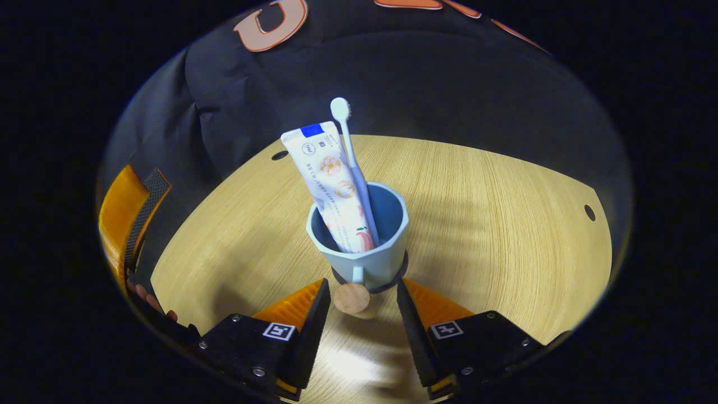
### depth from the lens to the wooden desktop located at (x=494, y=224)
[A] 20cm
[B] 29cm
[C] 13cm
A

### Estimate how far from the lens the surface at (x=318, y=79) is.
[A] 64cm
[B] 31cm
B

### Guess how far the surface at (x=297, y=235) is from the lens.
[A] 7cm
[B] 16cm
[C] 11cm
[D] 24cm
D

